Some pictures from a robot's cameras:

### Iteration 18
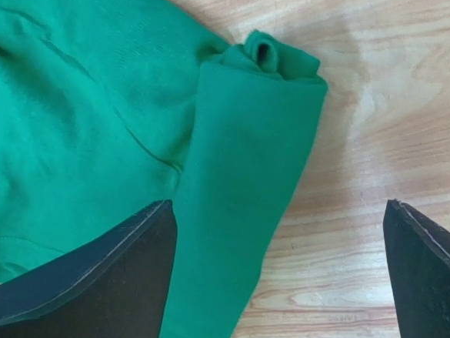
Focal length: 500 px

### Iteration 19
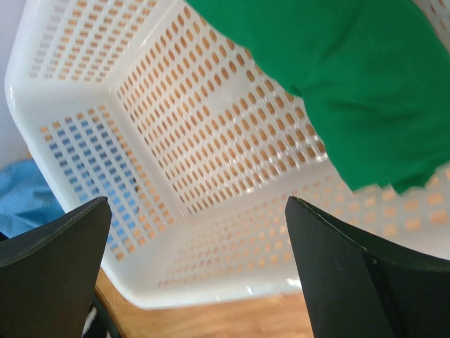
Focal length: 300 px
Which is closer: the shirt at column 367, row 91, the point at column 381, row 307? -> The point at column 381, row 307
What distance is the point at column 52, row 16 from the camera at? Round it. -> About 23 centimeters
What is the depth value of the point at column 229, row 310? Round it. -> About 39 centimeters
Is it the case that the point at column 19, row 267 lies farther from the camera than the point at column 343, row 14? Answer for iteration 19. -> No
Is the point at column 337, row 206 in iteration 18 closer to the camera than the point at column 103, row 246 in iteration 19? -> No
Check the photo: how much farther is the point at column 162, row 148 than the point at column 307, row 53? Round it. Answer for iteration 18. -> About 3 centimeters
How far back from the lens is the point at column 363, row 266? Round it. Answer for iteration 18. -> About 24 centimeters
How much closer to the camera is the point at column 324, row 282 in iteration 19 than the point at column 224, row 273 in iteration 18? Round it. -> 13 centimeters
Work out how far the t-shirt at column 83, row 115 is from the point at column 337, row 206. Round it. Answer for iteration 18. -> About 15 centimeters
